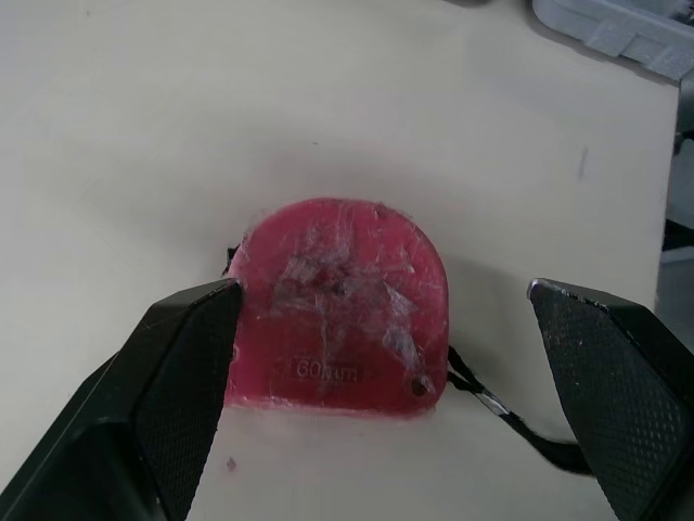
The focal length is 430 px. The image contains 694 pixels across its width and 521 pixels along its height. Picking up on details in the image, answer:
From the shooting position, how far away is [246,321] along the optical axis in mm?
97

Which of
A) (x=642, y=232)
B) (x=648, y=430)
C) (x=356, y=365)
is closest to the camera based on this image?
(x=648, y=430)

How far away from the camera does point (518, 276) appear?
0.127 m

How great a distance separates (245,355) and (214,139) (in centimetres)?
7.6

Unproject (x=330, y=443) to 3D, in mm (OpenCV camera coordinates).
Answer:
(-4, 46, 105)

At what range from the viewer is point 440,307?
0.330ft

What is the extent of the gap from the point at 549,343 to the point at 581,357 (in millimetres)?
13

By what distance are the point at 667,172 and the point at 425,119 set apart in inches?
3.65

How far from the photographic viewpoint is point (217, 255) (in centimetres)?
12.3

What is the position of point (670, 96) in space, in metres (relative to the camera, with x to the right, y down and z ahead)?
(0.129, -0.065, 0.169)

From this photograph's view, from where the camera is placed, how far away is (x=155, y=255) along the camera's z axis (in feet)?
0.397

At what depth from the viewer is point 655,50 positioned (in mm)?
159

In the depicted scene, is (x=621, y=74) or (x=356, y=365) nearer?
(x=356, y=365)

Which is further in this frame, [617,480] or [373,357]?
[373,357]

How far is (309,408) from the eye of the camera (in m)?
0.093

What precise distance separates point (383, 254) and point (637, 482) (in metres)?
0.064

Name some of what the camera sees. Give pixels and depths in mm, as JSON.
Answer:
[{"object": "tape measure", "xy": [335, 325], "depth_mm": 97}]

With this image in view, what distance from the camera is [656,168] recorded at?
15.6 centimetres
